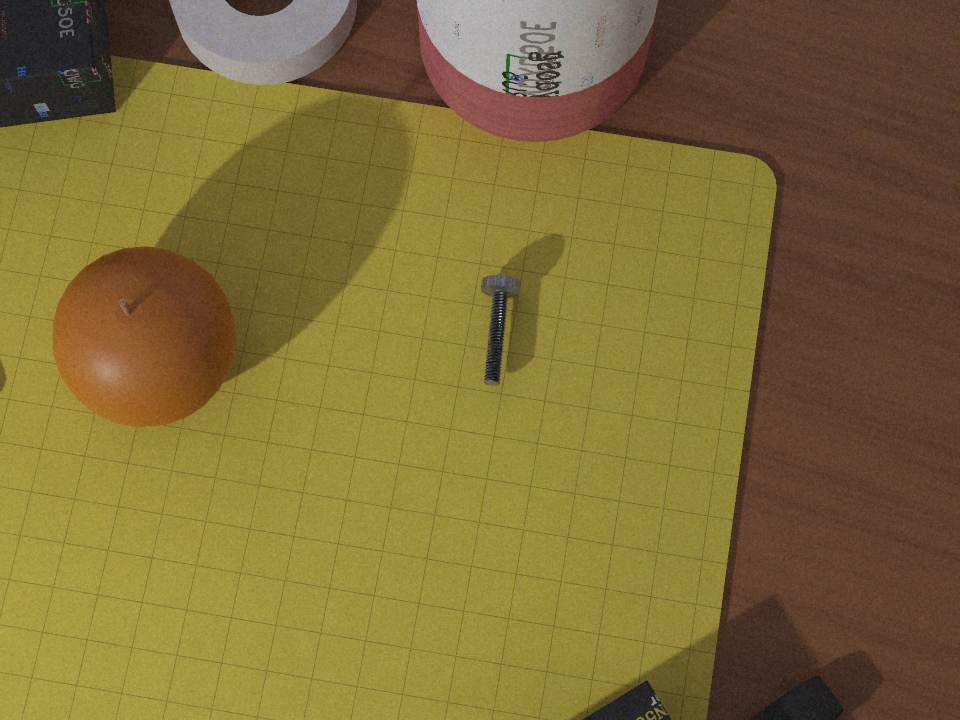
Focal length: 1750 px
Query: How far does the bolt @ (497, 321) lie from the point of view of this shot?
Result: Looks like 63.0 cm.
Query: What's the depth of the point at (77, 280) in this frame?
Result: Maybe 59.4 cm.
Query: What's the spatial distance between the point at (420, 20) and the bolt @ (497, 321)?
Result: Approximately 11.3 cm.
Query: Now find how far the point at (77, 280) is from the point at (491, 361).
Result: Roughly 14.7 cm in a straight line.
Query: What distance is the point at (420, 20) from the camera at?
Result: Close to 63.5 cm.
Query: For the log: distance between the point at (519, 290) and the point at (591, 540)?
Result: That's roughly 9.4 cm.
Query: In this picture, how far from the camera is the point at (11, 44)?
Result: Around 62.8 cm.
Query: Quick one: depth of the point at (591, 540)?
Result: Around 61.7 cm.
